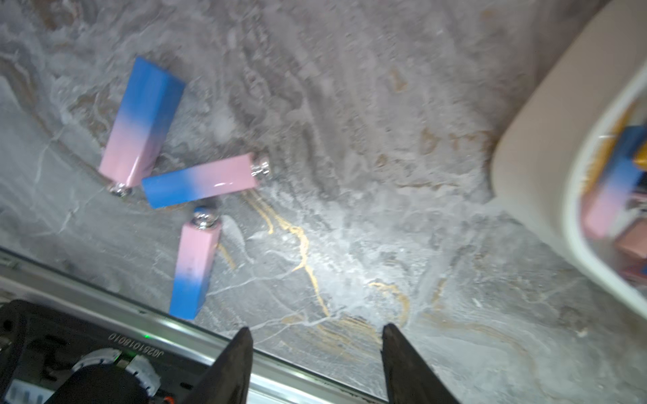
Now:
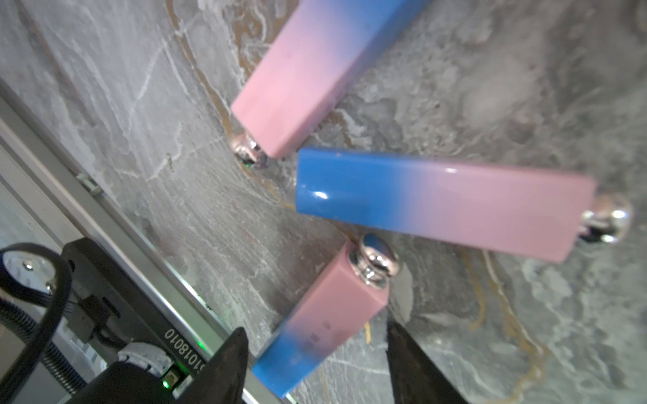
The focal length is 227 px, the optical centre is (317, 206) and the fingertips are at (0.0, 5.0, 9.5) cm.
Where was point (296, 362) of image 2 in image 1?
[187, 290]
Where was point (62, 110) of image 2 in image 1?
out of view
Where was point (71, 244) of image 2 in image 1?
[4, 308]
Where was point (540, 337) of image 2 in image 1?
[295, 223]
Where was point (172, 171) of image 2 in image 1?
[76, 219]
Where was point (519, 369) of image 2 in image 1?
[297, 243]
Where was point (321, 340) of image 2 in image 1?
[193, 268]
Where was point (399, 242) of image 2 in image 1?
[219, 206]
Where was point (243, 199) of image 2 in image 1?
[130, 218]
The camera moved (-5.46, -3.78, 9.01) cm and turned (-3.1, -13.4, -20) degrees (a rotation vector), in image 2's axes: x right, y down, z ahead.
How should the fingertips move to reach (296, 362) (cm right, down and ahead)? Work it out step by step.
In image 1: (187, 290)
Lens distortion: small
With the camera's turn undone = (187, 290) rotated by (3.1, 13.4, 20) degrees = (235, 234)
Shift in y = 234 - 362 = -128 px
Pixels from centre = 234 - 206 = 28 px
Depth = (focal length · move down - pixels from centre · move ahead) / shift = (227 · (-3.78) - 28 · 9.01) / (-128) = (-858.06 - 252.28) / (-128) = -1110.34 / (-128) = 8.7 cm
Right of the camera ≈ -0.8 cm
Down from the camera ≈ 5.6 cm
Offset = (right, down, depth) - fingertips = (-0.8, 5.6, 8.7) - (0.0, 5.0, 9.5) = (-0.8, 0.6, -0.8) cm
Is that point where the fingertips would close? yes
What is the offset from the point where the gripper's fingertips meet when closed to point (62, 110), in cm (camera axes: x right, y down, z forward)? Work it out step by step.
In image 1: out of view, so can't triangulate
Depth by eye ≈ 11.6 cm
Right of the camera ≈ -13.1 cm
Down from the camera ≈ -4.6 cm
Offset = (right, down, depth) - fingertips = (-13.1, -4.6, 11.6) - (0.0, 5.0, 9.5) = (-13.1, -9.6, 2.1) cm
Is that point where the fingertips would close? no
